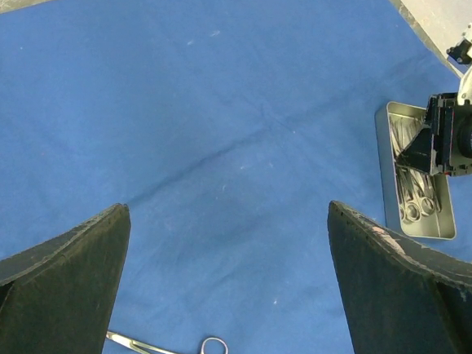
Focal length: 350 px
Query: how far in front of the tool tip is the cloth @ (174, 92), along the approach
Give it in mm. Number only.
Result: 289
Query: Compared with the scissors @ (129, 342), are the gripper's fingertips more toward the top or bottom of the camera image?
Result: top
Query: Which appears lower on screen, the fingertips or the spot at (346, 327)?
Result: the spot at (346, 327)
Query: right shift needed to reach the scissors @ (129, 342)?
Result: nope
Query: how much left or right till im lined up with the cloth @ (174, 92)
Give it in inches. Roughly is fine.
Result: 3 to the left
